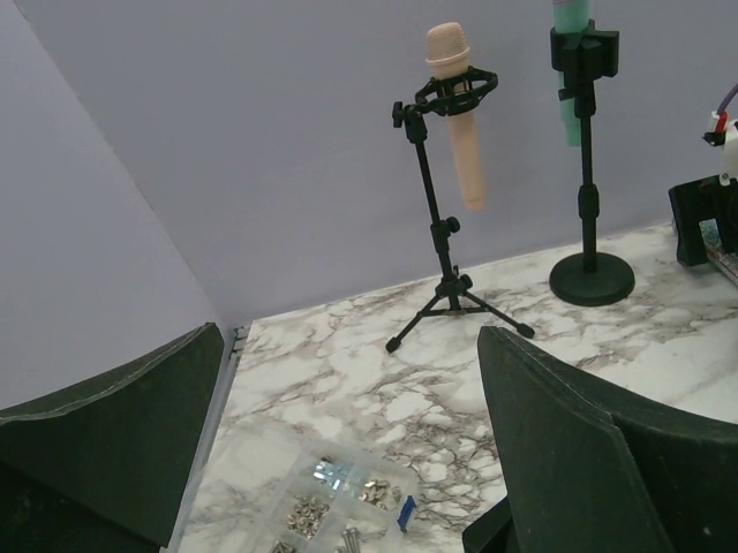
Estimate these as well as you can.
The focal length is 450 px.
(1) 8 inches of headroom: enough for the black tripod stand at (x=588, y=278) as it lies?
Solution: no
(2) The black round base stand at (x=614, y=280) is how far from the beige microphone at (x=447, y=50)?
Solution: 15 inches
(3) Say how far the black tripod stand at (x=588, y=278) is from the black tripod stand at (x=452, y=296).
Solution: 7 inches
